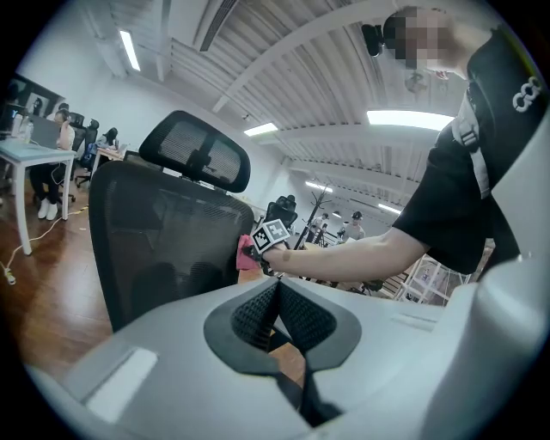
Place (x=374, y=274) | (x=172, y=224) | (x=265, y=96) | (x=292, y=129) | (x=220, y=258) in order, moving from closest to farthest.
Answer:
(x=374, y=274) → (x=172, y=224) → (x=220, y=258) → (x=265, y=96) → (x=292, y=129)

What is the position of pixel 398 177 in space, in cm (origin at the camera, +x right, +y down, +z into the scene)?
(280.5, -92.1, 235.6)

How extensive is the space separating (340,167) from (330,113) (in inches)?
73.77

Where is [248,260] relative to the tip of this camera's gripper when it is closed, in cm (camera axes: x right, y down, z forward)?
(-11.4, 10.3, 33.1)

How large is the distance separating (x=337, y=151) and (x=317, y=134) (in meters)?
0.920

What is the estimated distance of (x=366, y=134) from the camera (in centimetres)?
163.9

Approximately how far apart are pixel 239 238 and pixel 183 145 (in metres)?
0.345

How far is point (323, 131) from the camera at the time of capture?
2244 mm

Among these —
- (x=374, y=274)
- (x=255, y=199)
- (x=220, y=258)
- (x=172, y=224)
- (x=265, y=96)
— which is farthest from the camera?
(x=255, y=199)

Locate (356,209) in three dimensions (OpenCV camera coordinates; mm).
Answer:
(2957, -282, 4561)

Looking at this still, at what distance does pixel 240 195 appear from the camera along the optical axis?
4.134m

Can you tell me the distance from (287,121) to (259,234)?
3.250m

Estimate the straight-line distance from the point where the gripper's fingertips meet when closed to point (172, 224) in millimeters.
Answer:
328

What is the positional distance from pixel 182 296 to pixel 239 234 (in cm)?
27.2

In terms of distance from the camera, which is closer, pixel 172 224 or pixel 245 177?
pixel 172 224

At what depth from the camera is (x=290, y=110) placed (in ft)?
7.312

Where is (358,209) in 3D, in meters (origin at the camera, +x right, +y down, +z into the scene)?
(3.055, -0.281, 4.531)

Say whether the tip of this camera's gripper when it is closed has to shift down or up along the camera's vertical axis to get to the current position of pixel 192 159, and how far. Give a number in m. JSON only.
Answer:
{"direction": "up", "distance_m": 0.216}

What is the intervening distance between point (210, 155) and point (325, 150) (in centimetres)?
358.9

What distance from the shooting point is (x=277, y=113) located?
8.224 ft

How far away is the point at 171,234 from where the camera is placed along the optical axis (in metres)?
0.276

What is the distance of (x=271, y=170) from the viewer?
4602mm

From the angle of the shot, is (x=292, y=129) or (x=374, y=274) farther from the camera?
(x=292, y=129)

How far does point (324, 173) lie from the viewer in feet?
12.570

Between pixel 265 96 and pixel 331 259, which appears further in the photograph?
pixel 265 96

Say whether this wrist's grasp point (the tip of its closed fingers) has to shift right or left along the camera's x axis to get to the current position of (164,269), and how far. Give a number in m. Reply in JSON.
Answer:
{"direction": "left", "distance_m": 0.295}

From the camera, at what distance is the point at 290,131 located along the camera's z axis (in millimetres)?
2924
